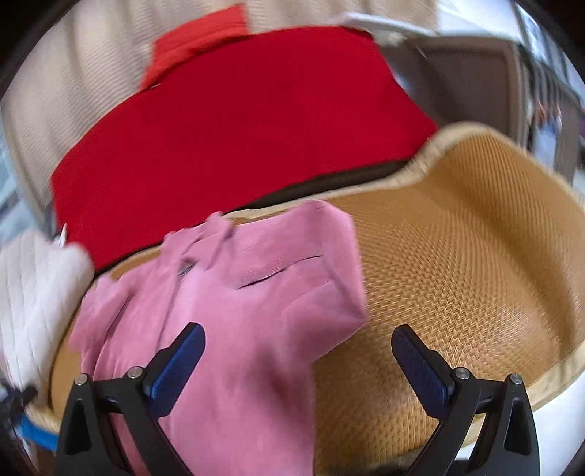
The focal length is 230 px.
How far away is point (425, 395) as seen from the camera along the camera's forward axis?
0.067 metres

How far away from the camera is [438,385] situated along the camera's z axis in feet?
0.193

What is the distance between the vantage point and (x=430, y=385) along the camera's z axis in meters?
0.065

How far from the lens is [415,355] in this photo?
81 mm

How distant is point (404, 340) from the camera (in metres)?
0.093

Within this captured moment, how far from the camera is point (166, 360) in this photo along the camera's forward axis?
73 millimetres
